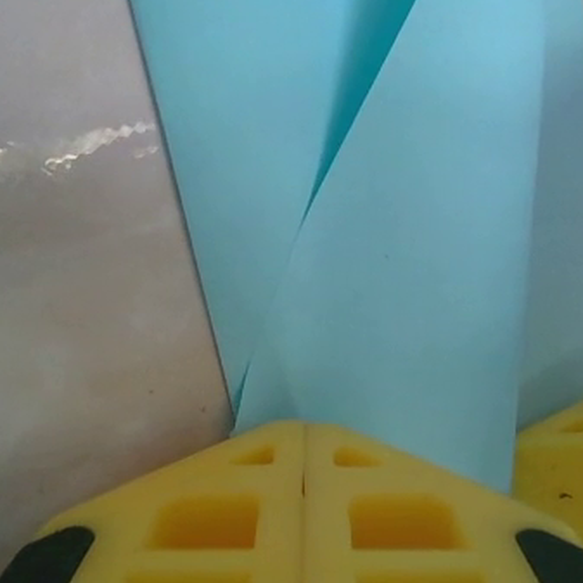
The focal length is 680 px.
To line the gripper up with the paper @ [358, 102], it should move 1 cm right and 4 cm up.
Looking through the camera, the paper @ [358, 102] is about 10 cm away.
